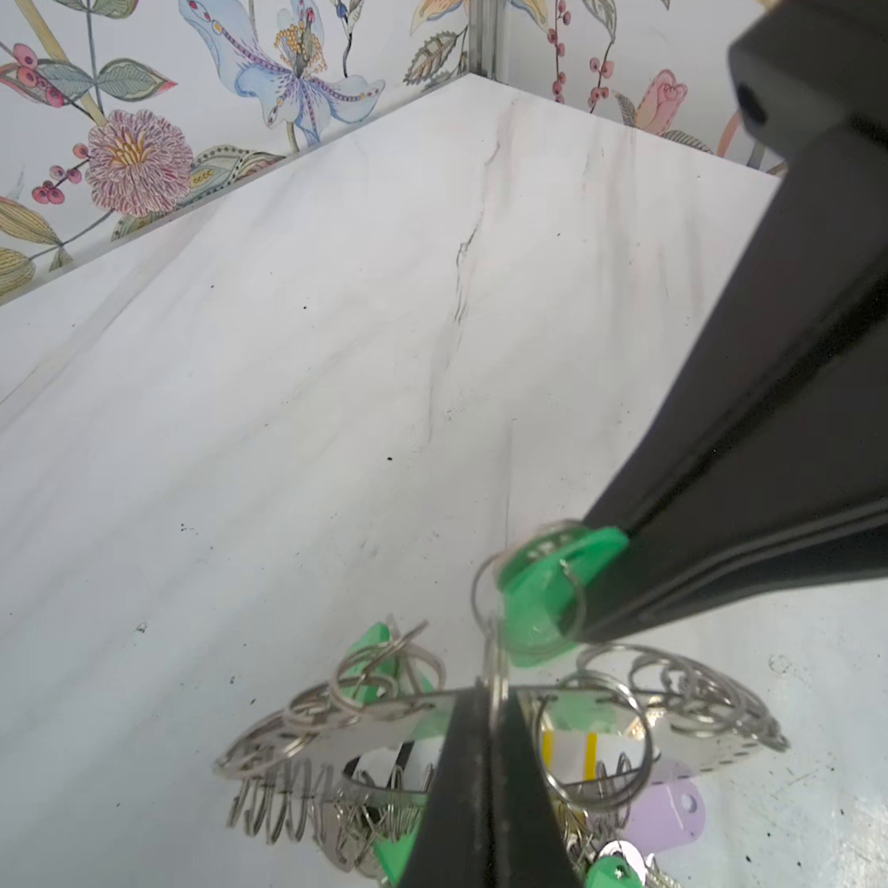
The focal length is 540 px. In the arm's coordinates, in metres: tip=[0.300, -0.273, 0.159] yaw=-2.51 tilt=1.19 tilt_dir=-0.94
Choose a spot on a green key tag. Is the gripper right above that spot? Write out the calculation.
Green key tag: at (535, 584)
Where the gripper would land: (475, 835)
Offset right in the picture ≈ 0.008 m
Offset up in the picture ≈ 0.013 m
Picture right, in the arm's axes = (cos(yaw), sin(yaw)) = (cos(-2.51), sin(-2.51)) = (-0.807, -0.590)
Picture up, in the arm's axes = (-sin(yaw), cos(yaw)) = (0.590, -0.807)
Move = offset right · picture right + offset up · picture up = 0.008 · (-0.807, -0.590) + 0.013 · (0.590, -0.807) = (0.001, -0.015) m
New position = tip + move = (0.300, -0.273) + (0.001, -0.015) = (0.301, -0.288) m
Distance to move = √(0.001² + (-0.015)²) = 0.015 m
Lined up (within 0.02 m)? 0.015 < 0.02, so yes
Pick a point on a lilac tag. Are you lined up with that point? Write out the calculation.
Lilac tag: at (667, 819)
Where the gripper would land: (475, 835)
Offset right in the picture ≈ 0.075 m
Offset up in the picture ≈ 0.004 m
Picture right, in the arm's axes = (cos(yaw), sin(yaw)) = (cos(-2.51), sin(-2.51)) = (-0.807, -0.590)
Picture up, in the arm's axes = (-sin(yaw), cos(yaw)) = (0.590, -0.807)
Move = offset right · picture right + offset up · picture up = 0.075 · (-0.807, -0.590) + 0.004 · (0.590, -0.807) = (-0.058, -0.047) m
New position = tip + move = (0.300, -0.273) + (-0.058, -0.047) = (0.242, -0.320) m
Distance to move = √((-0.058)² + (-0.047)²) = 0.075 m
Lined up (within 0.02 m)? 0.075 ≥ 0.02, so no
